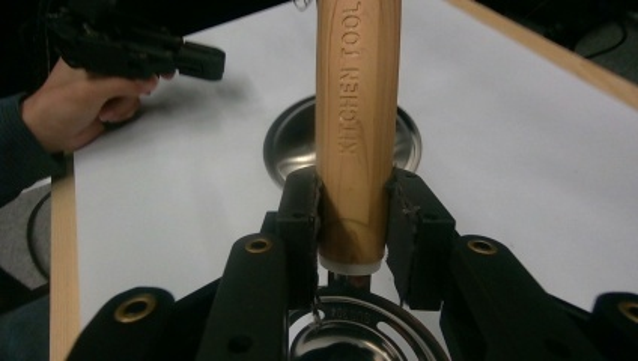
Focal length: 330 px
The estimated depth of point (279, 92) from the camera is 36.9 centimetres.
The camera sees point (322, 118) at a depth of 9.5 centimetres.
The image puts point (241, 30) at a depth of 45.8 centimetres.
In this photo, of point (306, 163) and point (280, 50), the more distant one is point (280, 50).
